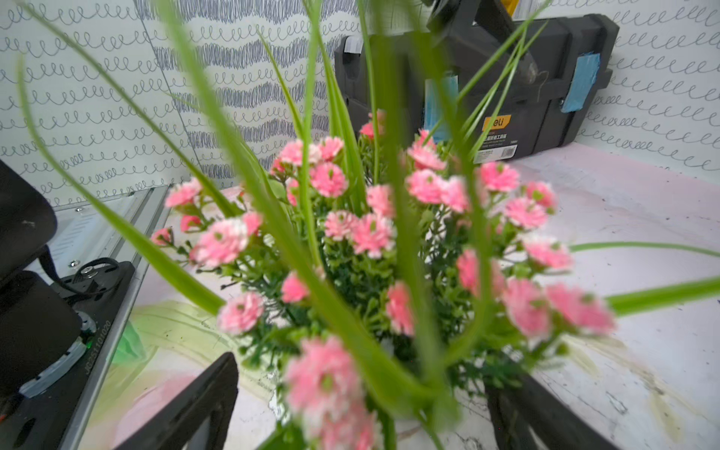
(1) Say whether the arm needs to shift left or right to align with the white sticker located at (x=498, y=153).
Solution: right
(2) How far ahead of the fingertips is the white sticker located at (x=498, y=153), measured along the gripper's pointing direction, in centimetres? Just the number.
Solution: 33.9
